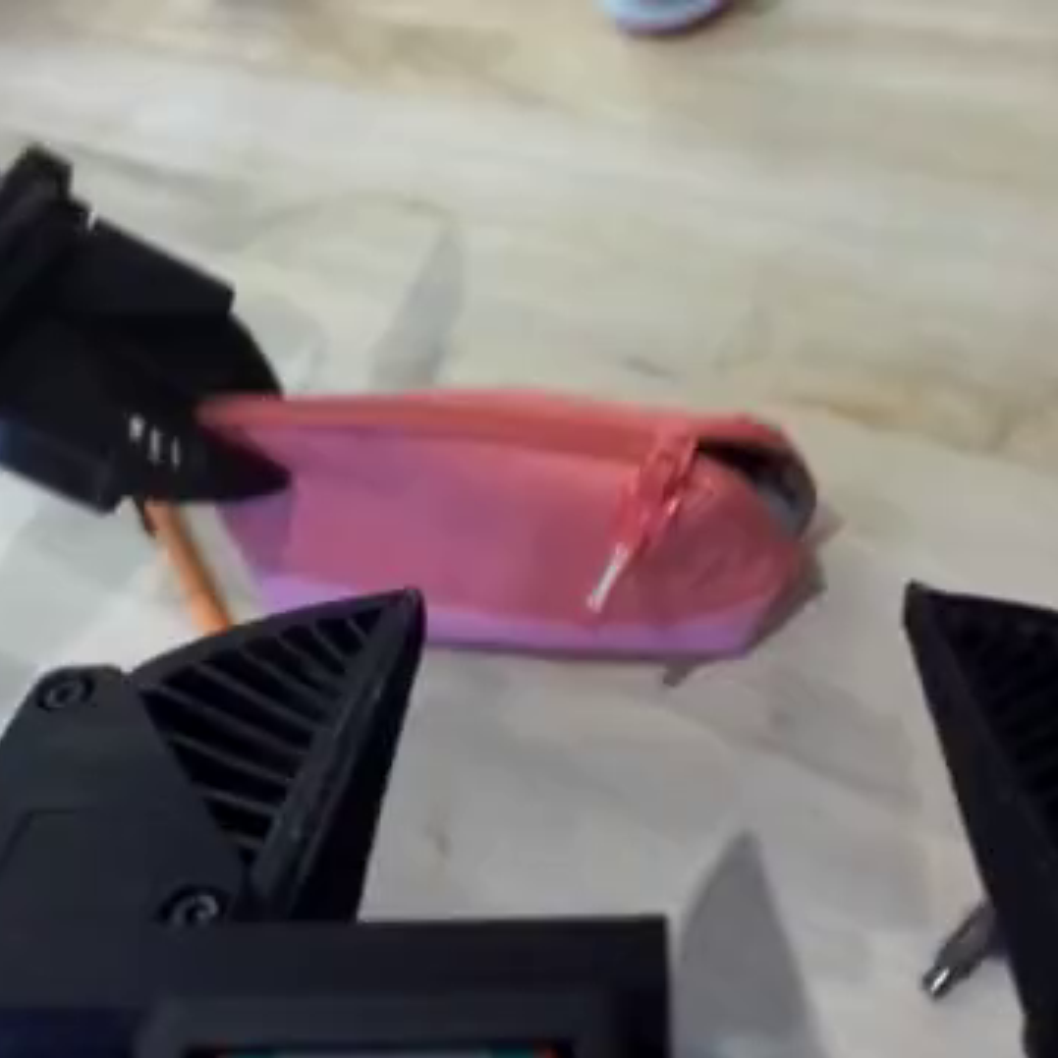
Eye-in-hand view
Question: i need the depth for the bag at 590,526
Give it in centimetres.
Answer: 34.9 cm.

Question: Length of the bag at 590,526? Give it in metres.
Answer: 0.210 m.

